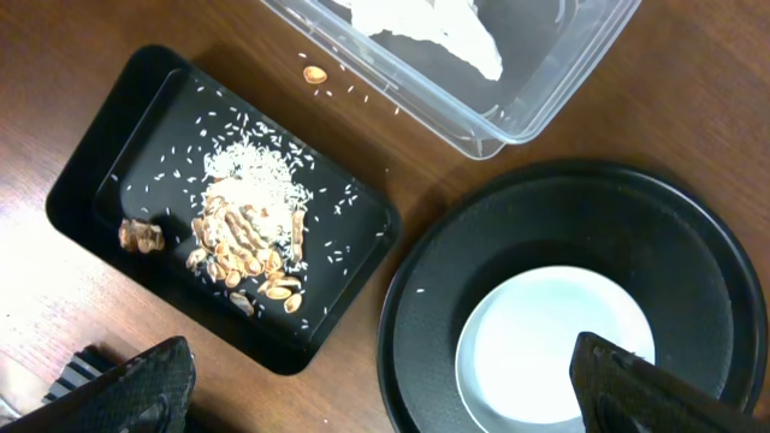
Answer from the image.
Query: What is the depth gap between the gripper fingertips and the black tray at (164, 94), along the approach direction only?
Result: 307 mm
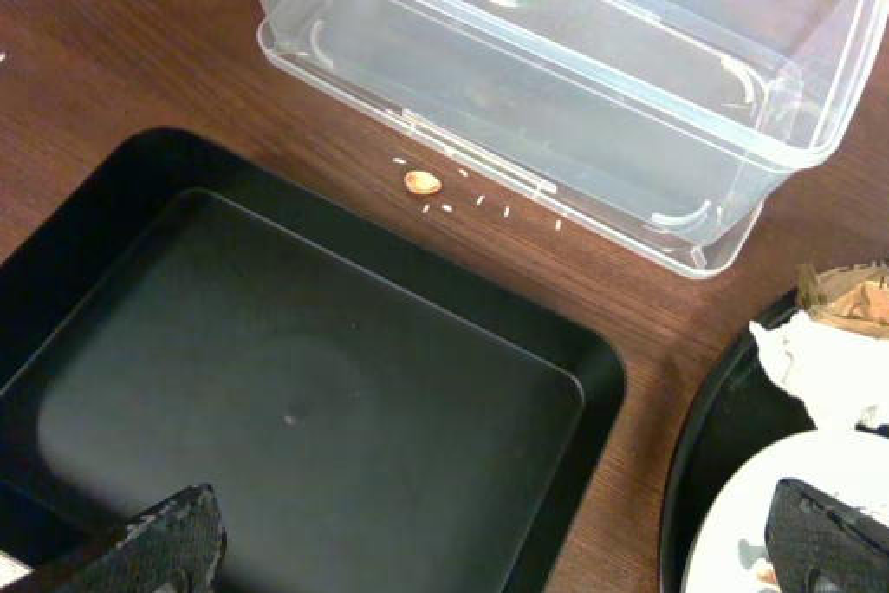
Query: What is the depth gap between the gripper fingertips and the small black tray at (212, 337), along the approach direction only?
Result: 176 mm
